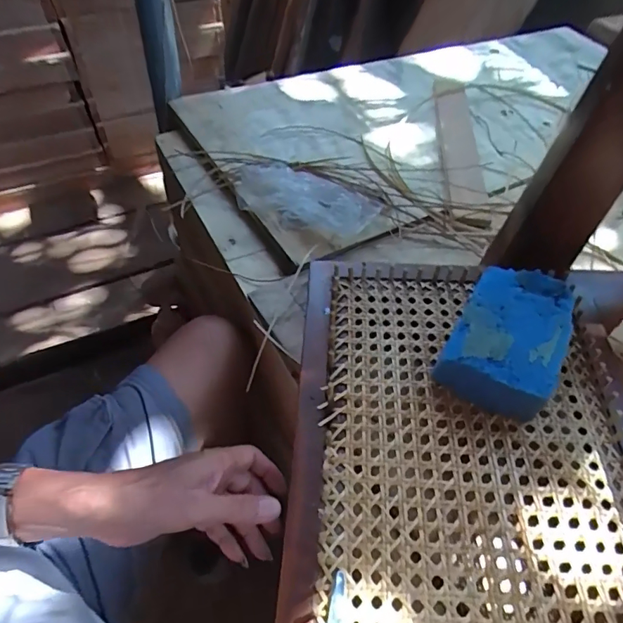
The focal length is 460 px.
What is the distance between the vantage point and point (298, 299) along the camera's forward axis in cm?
53.0

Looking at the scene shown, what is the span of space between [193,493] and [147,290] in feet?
3.160

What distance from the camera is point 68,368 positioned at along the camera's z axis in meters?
1.049

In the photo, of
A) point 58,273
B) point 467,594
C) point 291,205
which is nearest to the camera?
point 467,594

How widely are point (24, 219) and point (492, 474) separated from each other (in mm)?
1457

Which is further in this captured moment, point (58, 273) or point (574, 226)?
point (58, 273)

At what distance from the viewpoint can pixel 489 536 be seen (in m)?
0.338

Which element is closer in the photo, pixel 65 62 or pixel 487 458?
pixel 487 458

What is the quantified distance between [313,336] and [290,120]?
442 mm

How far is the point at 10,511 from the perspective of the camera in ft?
1.022

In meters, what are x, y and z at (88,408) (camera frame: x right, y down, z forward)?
(-0.241, 0.105, 0.494)

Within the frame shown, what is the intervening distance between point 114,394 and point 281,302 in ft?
0.693

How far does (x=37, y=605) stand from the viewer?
1.142ft

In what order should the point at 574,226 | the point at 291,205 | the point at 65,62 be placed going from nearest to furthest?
the point at 574,226 < the point at 291,205 < the point at 65,62

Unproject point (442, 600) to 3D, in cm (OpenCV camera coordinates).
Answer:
(9.1, 20.0, 31.1)

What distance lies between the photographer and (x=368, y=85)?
88.9 cm

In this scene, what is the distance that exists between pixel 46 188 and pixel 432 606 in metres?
1.481

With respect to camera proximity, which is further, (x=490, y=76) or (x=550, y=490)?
(x=490, y=76)

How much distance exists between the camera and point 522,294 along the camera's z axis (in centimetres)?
42.5

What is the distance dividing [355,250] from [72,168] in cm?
116.3

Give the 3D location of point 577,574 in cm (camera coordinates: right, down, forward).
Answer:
(19.0, 18.7, 32.1)

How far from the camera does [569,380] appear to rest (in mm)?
419

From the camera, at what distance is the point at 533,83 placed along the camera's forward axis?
39.83 inches
